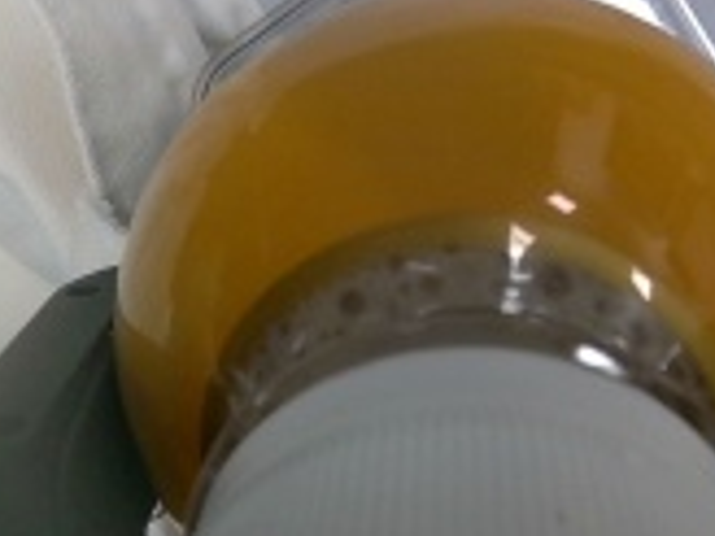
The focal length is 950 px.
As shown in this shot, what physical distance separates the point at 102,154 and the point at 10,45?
31mm

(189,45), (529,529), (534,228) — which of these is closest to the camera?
(529,529)

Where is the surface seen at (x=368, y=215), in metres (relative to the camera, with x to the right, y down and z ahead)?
(0.001, -0.004, 0.075)

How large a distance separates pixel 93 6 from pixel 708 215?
8.4cm

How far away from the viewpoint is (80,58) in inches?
4.61

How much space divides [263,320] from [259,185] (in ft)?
0.037

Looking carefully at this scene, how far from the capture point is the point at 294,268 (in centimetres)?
7.6

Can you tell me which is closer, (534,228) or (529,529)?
(529,529)

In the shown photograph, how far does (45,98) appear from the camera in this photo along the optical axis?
13.8cm

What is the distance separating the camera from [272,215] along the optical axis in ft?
0.254

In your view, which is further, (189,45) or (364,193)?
(189,45)

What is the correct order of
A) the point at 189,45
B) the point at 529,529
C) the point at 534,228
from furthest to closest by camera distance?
the point at 189,45
the point at 534,228
the point at 529,529

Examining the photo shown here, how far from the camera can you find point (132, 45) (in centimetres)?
13.2

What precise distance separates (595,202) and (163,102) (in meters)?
0.078

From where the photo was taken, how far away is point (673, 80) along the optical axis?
7.8cm

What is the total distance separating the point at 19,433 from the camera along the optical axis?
7.7cm

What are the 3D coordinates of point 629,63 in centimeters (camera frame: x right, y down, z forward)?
(2.2, -1.7, 7.8)

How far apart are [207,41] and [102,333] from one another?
0.419 feet

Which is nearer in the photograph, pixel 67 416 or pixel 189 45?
pixel 67 416

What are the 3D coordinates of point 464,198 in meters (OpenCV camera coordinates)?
(0.008, -0.005, 0.074)

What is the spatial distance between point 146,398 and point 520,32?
0.045 m

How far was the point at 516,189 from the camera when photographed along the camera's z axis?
74mm

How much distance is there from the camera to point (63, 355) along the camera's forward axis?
0.287 ft
